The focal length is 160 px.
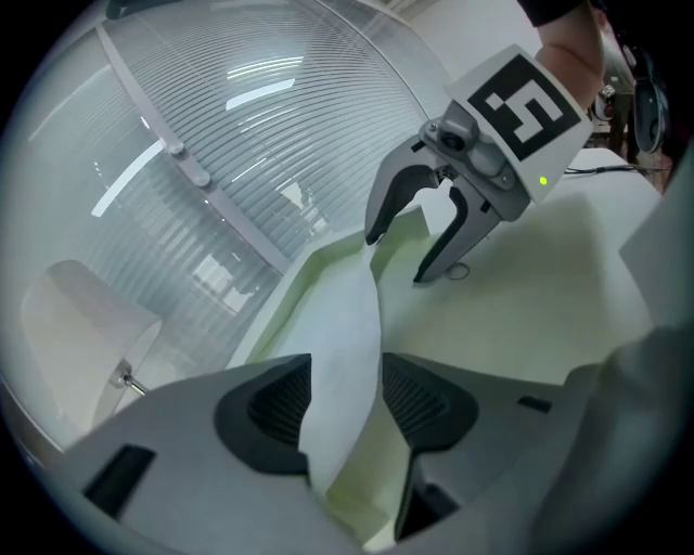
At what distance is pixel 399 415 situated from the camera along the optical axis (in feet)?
0.25

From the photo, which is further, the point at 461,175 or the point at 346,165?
the point at 346,165

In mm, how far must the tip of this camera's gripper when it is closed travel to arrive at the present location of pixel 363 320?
69

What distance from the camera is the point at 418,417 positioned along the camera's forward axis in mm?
60

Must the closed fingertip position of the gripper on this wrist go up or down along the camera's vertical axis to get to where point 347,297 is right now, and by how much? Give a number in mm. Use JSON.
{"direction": "up", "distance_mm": 26}

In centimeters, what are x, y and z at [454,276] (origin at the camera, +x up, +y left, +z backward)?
(0.0, -11.4, -16.2)

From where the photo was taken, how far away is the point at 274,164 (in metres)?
0.31

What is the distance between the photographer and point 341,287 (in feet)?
0.77

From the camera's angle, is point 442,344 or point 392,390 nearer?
point 392,390

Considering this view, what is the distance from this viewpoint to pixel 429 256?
138 millimetres

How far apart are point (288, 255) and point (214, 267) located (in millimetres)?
156

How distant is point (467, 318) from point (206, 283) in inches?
16.06

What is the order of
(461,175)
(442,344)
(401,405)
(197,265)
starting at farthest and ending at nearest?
(197,265), (442,344), (461,175), (401,405)

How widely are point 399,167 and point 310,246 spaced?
218 millimetres

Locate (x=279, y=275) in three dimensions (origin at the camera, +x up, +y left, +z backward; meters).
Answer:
(0.003, 0.153, -0.332)

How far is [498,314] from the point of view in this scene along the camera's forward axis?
0.11 metres

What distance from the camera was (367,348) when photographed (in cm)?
15.3

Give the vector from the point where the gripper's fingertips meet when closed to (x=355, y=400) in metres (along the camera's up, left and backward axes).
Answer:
(-0.053, 0.004, -0.012)

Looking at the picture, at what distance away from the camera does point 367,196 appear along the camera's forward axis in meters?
0.45

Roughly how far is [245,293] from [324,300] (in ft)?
0.63

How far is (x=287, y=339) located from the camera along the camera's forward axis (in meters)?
0.22

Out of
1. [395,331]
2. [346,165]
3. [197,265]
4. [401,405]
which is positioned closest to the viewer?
[401,405]

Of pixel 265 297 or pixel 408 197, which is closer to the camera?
pixel 408 197

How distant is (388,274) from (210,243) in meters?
0.33

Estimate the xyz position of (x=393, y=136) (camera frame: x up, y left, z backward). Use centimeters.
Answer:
(53.2, -15.9, -49.4)

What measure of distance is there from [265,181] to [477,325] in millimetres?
426

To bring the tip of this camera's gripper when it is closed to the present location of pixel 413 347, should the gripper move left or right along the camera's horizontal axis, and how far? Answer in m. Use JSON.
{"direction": "right", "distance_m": 0.048}
